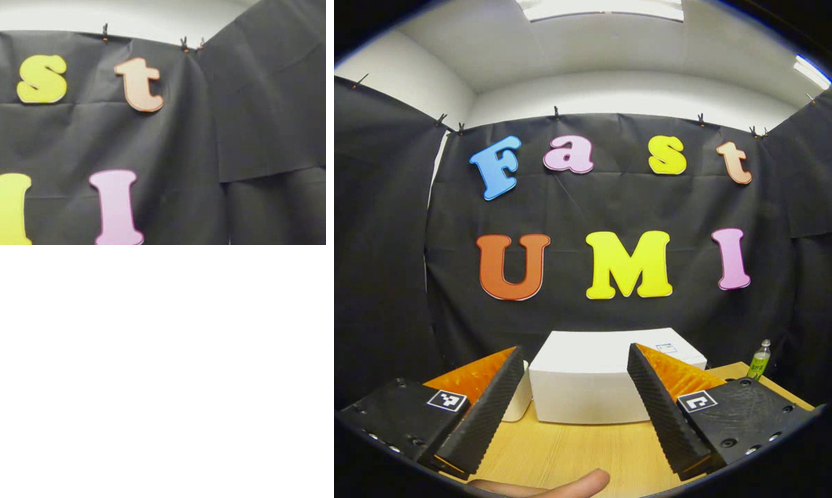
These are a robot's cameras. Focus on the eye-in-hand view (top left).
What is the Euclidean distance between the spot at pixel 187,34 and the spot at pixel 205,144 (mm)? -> Looks like 762 millimeters.
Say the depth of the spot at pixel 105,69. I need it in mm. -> Roughly 1104 millimeters from the viewpoint.
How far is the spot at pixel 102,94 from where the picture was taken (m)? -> Roughly 1.033 meters.
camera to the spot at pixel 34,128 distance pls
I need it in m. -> The depth is 0.867 meters.
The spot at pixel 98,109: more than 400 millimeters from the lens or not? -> yes
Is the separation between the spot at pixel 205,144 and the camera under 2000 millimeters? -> yes
